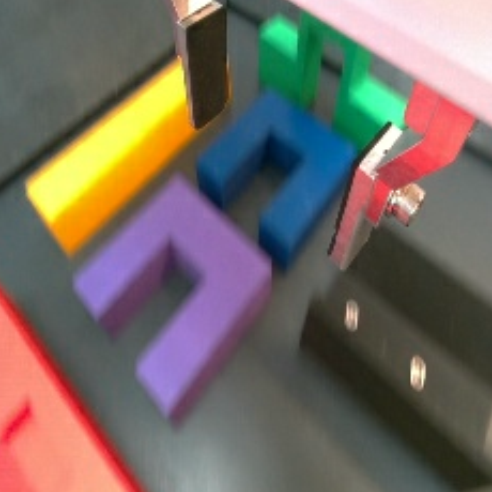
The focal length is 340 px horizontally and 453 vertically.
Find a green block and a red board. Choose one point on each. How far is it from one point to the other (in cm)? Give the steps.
Green block: at (291, 56), depth ≈ 32.7 cm
Red board: at (41, 450), depth ≈ 17.1 cm
Offset in the image plane ≈ 26.2 cm
Depth offset = 32.7 − 17.1 = 15.6 cm
Straight-line distance = √(offset in the image plane² + depth offset²) = √(26.2² + 15.6²) = 30.5 cm
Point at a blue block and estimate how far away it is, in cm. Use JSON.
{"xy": [315, 161], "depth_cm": 28.2}
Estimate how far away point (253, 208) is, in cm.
29.8
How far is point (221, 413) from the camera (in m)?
0.222
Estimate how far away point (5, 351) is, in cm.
18.4
